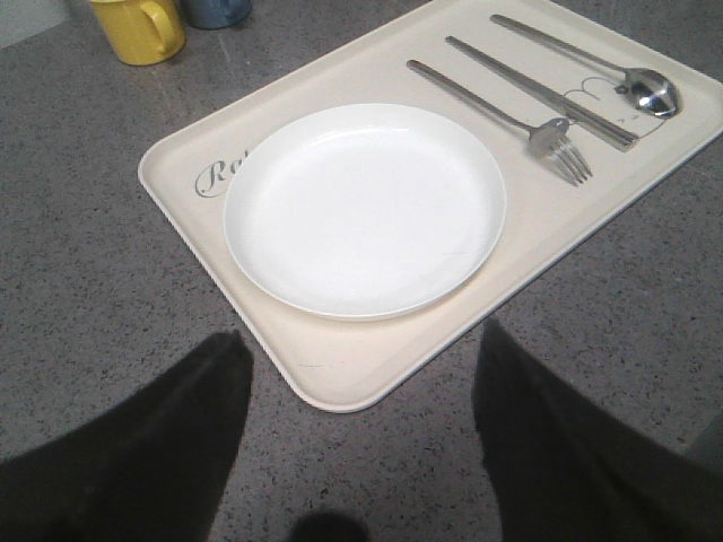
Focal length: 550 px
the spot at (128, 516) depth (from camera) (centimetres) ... 7.2
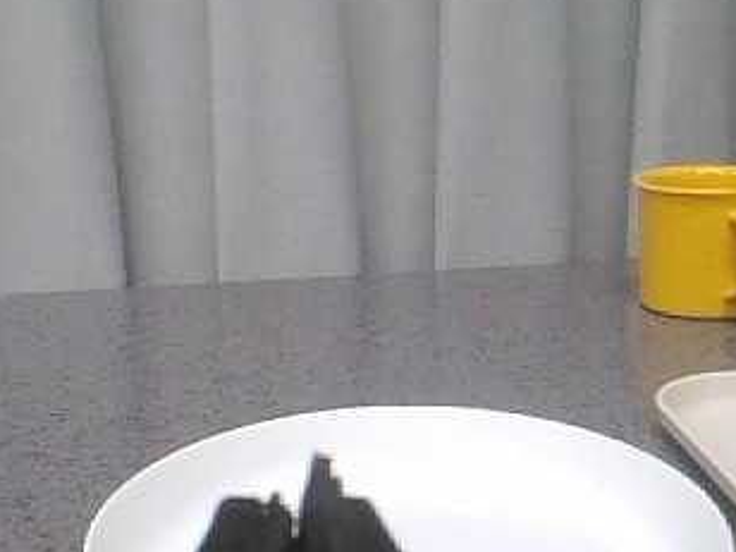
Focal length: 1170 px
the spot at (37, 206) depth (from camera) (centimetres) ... 69.9
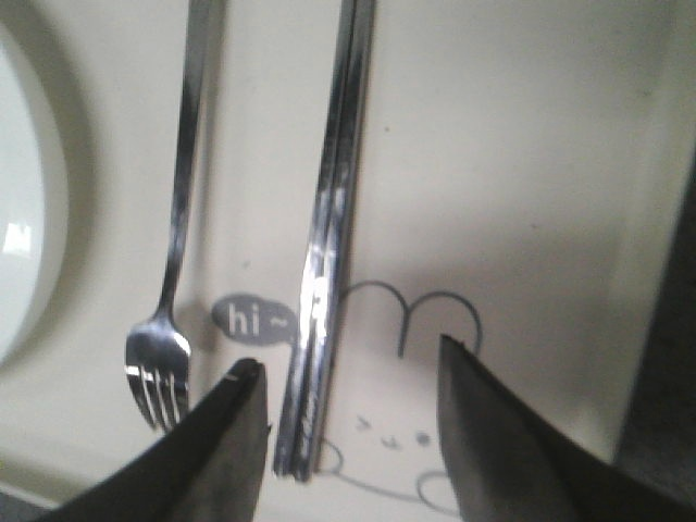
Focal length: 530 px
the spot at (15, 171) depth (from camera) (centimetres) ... 19.2
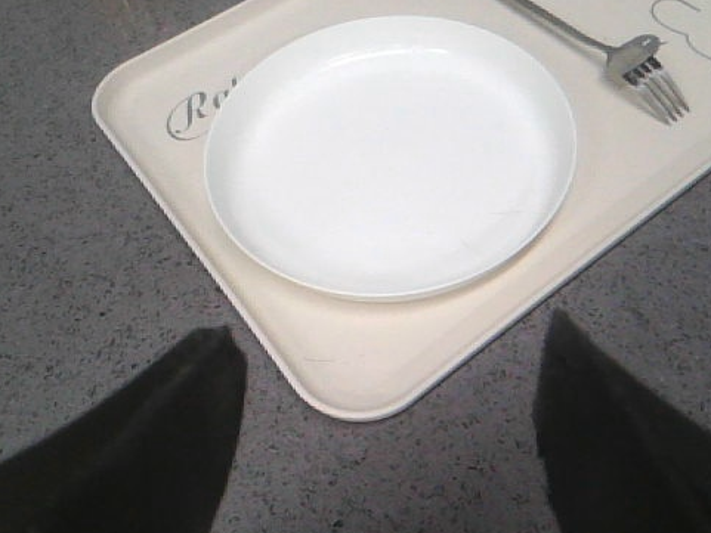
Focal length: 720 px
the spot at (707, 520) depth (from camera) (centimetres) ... 7.2
